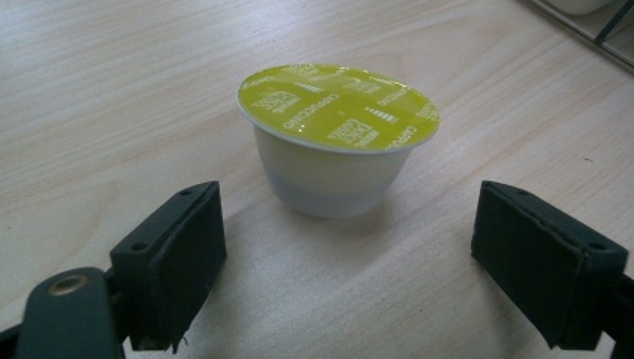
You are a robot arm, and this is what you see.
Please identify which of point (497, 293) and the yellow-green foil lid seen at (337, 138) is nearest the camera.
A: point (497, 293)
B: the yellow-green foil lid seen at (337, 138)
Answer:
B
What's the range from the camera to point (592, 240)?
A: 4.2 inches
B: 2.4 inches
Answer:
B
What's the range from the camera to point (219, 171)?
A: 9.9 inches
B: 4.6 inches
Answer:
B
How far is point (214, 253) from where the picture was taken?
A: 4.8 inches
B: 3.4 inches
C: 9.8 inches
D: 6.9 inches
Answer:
B
